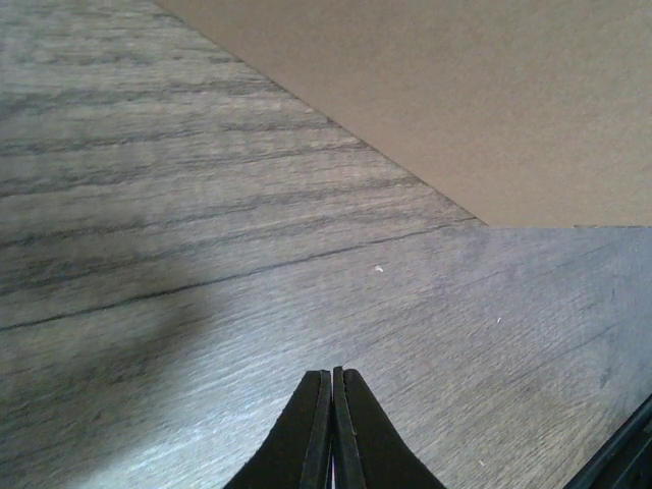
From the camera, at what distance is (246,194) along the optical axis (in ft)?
0.421

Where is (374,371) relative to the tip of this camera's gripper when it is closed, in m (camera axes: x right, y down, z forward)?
(0.017, 0.014, 0.063)

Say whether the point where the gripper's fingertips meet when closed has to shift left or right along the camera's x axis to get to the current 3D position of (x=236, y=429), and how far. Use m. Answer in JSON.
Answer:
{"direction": "left", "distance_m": 0.030}

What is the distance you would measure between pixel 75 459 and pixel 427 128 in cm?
13.6

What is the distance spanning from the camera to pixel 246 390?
12.8cm

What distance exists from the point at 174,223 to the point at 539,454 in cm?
23.7

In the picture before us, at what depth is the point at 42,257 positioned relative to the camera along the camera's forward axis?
0.322ft

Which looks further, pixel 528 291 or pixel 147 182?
pixel 528 291

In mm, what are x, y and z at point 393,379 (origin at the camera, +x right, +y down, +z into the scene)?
(26, 54, 164)

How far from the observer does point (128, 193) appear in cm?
10.9

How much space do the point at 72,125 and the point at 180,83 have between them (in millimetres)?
32

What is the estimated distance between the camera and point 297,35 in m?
0.106

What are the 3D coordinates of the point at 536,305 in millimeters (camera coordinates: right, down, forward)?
(117, 32, 225)

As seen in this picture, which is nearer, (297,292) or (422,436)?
(297,292)

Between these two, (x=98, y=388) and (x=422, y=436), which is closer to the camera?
(x=98, y=388)

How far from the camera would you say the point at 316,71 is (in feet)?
0.389

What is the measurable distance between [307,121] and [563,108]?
8.0cm

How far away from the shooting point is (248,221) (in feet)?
0.423

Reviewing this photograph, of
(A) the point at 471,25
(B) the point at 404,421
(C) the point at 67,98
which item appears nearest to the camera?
(A) the point at 471,25

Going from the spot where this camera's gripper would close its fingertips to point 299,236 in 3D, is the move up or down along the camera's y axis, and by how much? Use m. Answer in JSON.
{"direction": "up", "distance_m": 0.039}

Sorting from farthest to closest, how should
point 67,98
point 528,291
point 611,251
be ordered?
point 611,251 > point 528,291 > point 67,98

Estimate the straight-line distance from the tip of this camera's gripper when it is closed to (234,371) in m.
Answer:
0.044

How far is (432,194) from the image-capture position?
17.6cm

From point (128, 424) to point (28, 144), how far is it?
77 mm

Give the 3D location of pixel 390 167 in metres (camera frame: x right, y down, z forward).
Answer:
(0.025, -0.033, 0.163)

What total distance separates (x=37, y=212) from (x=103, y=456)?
66mm

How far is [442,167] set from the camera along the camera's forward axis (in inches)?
5.91
